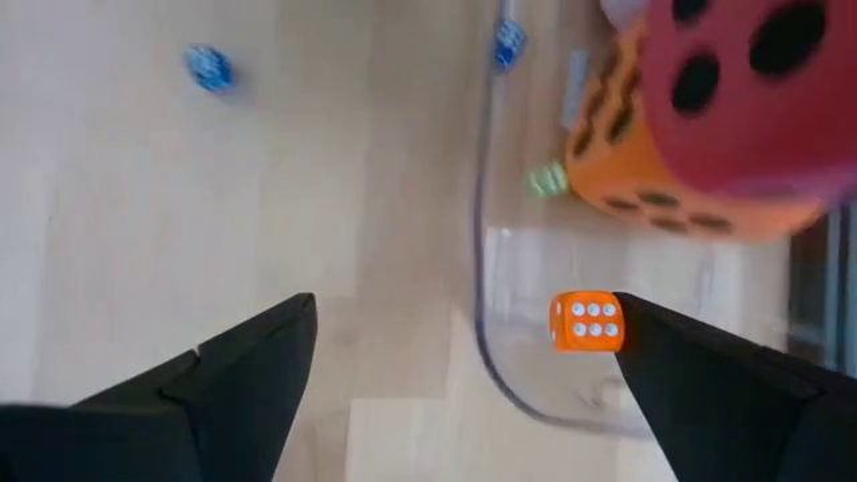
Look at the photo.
Is pulling the tiny blue die at (x=206, y=62) to the right in the photo a way to move it away from the red die at (x=751, y=59)?
A) no
B) yes
Answer: A)
If the tiny blue die at (x=206, y=62) were moved to exactly where the tiny orange die at (x=587, y=320) is, would it look bigger in the photo?
A) yes
B) no
Answer: A)
Judging sizes from this photo as if everything were the same distance away, would you underestimate or overestimate the size of the red die at (x=751, y=59) relative to the tiny blue die at (x=206, y=62)?
A) overestimate
B) underestimate
Answer: A)
From the camera's view, does putting your hand on the left side of the red die at (x=751, y=59) and pushing move the red die at (x=751, y=59) toward the tiny orange die at (x=587, y=320)?
A) yes
B) no
Answer: B)
Turn the image upside down: which of the tiny orange die at (x=587, y=320) or the tiny blue die at (x=206, y=62) would now appear higher?
A) the tiny orange die
B) the tiny blue die
Answer: A)
Which way, left or right in the camera's view, would the tiny orange die at (x=587, y=320) move if kicked on the side turned toward the tiny blue die at (x=206, y=62)?
A) left
B) right
Answer: B)
